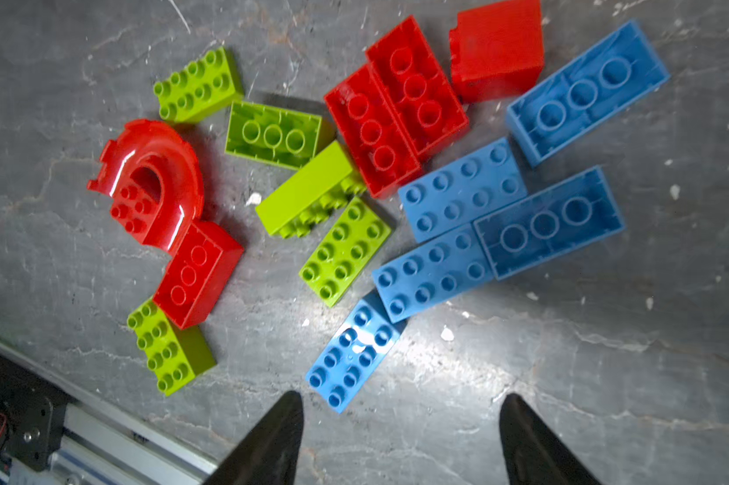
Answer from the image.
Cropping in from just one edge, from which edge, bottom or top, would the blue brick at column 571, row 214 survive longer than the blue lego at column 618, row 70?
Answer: Top.
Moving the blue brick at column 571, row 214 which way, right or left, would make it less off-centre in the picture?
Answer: Left.
